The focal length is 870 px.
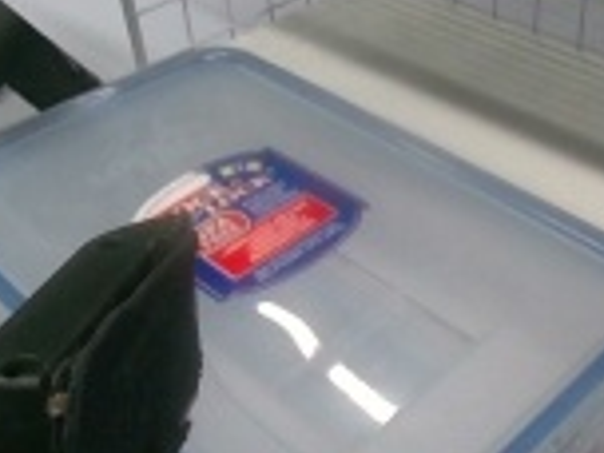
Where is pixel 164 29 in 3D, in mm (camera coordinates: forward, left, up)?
(472, 71, 105)

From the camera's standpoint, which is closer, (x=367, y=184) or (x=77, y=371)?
(x=77, y=371)

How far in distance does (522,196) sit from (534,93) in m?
0.164

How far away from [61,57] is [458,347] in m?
0.200

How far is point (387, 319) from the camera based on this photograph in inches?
7.83

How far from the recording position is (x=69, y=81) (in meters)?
0.324

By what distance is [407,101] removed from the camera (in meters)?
0.380

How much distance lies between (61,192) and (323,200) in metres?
0.074

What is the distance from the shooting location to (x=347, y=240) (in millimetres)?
221

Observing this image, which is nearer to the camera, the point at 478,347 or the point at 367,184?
the point at 478,347

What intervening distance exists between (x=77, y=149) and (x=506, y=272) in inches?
5.25

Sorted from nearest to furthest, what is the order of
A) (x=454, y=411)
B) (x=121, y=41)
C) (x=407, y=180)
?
(x=454, y=411), (x=407, y=180), (x=121, y=41)

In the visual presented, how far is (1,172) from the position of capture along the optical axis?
0.851ft

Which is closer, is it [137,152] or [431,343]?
[431,343]

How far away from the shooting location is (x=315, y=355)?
0.631ft

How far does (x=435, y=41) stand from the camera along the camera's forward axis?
16.56 inches

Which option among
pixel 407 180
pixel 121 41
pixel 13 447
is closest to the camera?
pixel 13 447

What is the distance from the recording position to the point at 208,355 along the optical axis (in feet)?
0.642

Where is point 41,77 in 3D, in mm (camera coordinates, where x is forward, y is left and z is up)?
(322, 92, 53)

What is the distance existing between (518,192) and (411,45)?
204 millimetres

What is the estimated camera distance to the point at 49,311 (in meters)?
0.078

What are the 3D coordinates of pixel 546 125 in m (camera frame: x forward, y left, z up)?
(0.357, -0.104, 0.043)
